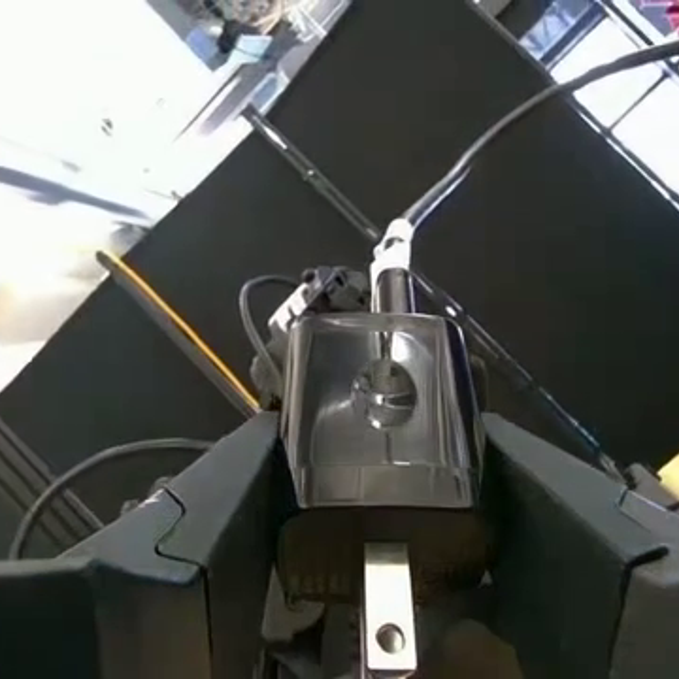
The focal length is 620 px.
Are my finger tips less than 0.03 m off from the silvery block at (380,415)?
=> Yes
